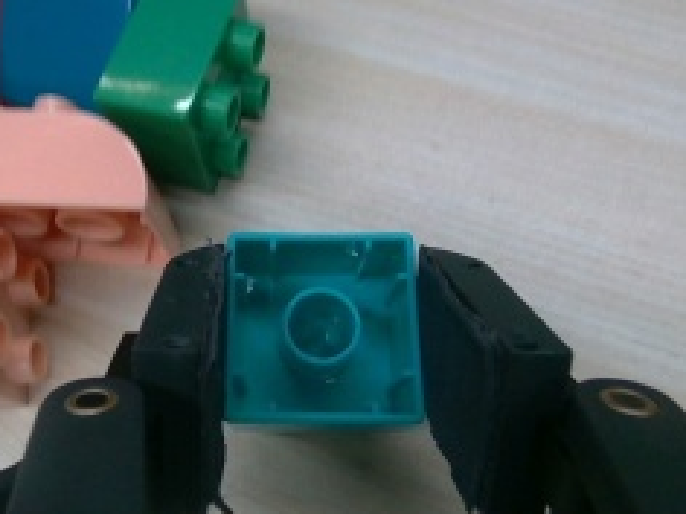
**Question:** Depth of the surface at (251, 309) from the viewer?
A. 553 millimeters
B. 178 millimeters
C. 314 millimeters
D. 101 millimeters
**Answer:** D.

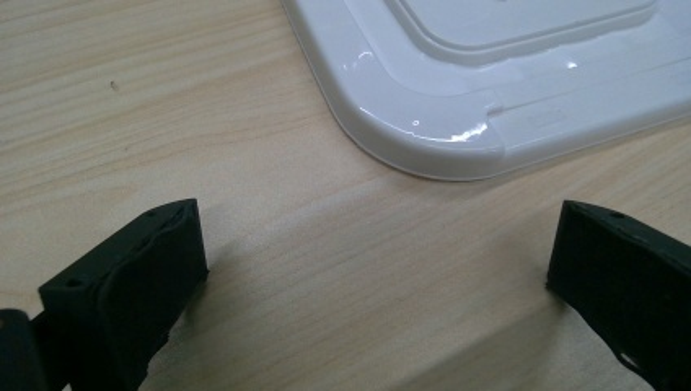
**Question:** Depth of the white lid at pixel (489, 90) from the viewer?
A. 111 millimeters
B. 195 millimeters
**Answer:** A.

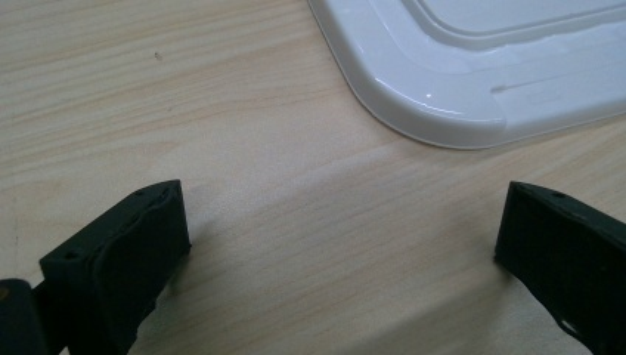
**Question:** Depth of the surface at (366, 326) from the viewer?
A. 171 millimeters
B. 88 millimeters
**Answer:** B.

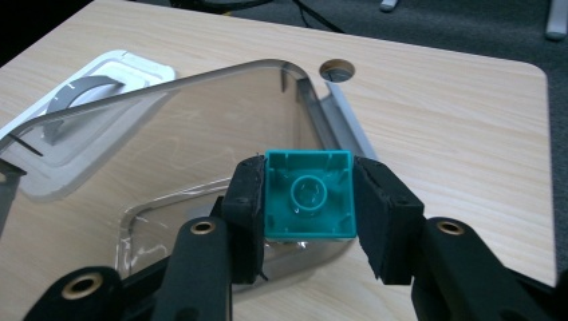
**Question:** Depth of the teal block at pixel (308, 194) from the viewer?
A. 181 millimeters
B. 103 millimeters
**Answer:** B.

